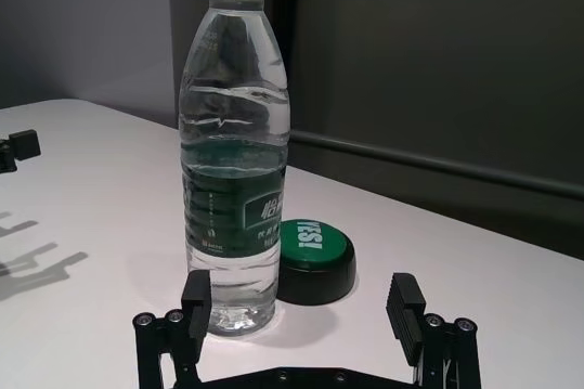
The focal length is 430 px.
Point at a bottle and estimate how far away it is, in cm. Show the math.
Pixel: (232, 183)
Opposite edges: (180, 151), (287, 151)
Apparent span = 287 - 180 = 107 px
Real span: about 6.0 cm
Depth = focal length * real span / apparent span = 430 * 6.0 / 107 = 24.1 cm
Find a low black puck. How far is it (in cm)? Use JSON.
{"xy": [315, 260], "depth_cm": 31.0}
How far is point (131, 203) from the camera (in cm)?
44.0
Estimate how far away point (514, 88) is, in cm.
62.2
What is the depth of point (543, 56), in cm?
58.6
